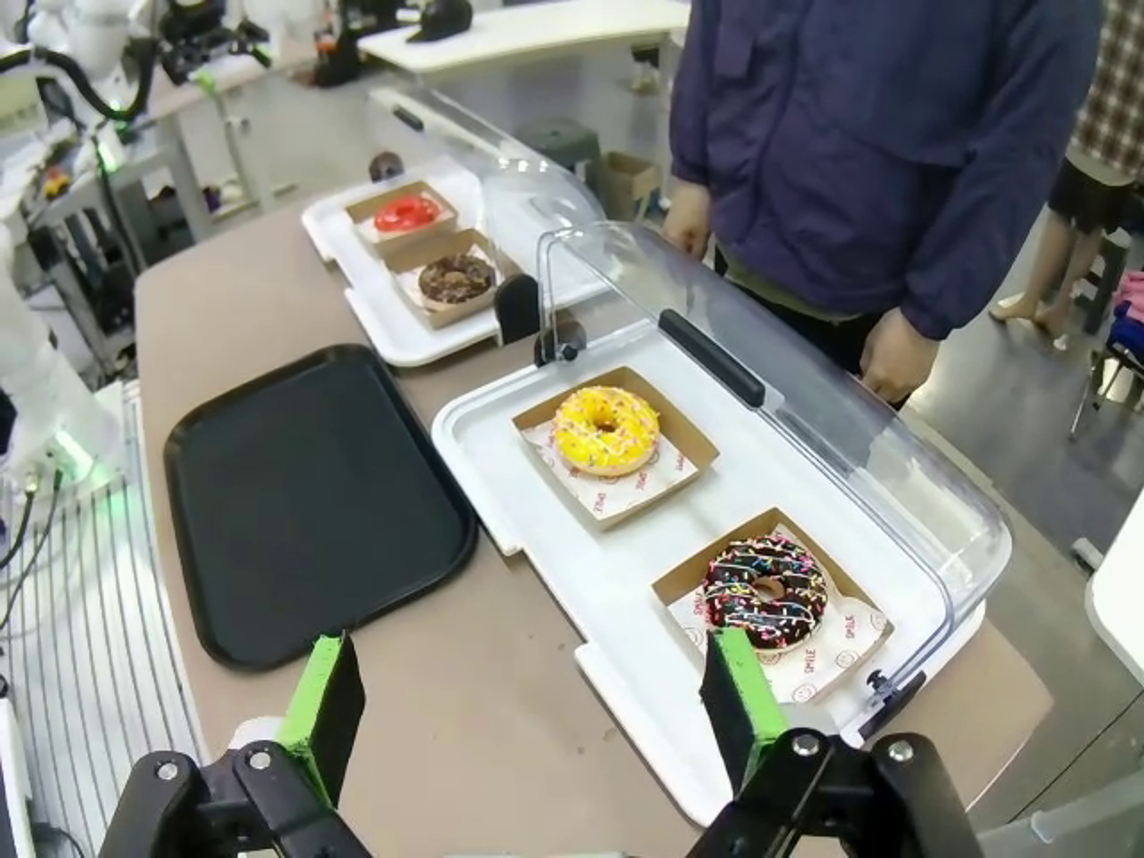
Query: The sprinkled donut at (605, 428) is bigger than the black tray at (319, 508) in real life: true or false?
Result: false
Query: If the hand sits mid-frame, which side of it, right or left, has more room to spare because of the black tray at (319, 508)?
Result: right
